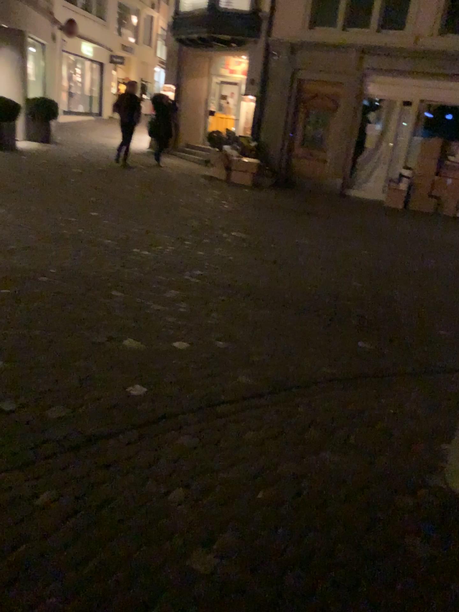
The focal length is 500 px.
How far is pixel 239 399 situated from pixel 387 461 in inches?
31.8

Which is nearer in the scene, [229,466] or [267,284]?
[229,466]

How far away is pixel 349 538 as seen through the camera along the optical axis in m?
1.84

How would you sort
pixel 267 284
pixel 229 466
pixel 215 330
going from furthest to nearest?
pixel 267 284 → pixel 215 330 → pixel 229 466

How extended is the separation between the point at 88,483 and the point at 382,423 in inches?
59.7

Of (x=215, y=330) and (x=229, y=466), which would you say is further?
(x=215, y=330)

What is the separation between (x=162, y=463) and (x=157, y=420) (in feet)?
1.06

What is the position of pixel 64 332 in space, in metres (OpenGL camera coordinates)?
(-1.03, -0.21, -3.15)

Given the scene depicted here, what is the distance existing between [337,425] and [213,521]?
3.21 feet

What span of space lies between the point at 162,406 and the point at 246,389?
20.3 inches

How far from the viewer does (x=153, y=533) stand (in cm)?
175

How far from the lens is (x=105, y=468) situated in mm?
2051

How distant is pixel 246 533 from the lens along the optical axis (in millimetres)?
1813

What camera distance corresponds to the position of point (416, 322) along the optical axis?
427cm

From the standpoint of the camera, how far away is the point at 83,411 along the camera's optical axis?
2.41 metres

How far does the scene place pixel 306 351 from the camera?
3422 mm

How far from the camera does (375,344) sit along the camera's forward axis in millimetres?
3709

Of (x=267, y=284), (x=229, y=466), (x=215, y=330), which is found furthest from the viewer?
(x=267, y=284)

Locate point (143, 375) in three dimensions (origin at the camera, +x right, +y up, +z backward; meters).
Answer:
(-0.47, -0.42, -2.80)

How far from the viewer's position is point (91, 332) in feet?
10.5

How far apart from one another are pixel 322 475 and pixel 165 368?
3.71ft

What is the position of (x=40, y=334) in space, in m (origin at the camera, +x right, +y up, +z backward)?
(-1.15, -0.22, -3.07)
